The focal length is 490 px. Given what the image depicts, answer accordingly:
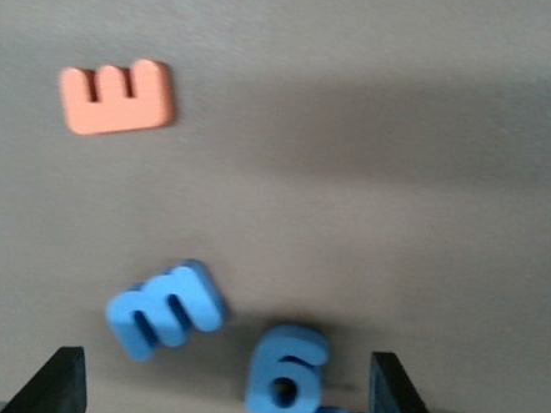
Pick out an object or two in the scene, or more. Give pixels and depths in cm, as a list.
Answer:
- m-shaped letter [163, 307]: 15.9 cm

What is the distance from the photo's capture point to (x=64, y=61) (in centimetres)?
15.0

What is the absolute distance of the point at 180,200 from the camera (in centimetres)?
15.7

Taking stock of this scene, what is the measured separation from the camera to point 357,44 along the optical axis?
0.459 ft

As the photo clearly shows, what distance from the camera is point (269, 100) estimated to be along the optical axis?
14.7 cm

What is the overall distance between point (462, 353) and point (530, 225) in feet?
0.153

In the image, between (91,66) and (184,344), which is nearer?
(91,66)

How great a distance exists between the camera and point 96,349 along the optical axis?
0.174m

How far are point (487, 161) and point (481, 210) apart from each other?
15mm

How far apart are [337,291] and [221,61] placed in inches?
3.21

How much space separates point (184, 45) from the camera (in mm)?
145

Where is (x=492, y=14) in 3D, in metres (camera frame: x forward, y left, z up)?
(0.134, -0.061, 0.054)

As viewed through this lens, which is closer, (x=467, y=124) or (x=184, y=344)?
(x=467, y=124)

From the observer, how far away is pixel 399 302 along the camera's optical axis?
0.158 m

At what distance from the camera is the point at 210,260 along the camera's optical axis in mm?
161

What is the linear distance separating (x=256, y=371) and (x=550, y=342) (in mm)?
94

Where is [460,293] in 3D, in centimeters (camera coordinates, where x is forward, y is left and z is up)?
(15.5, -5.8, -2.7)
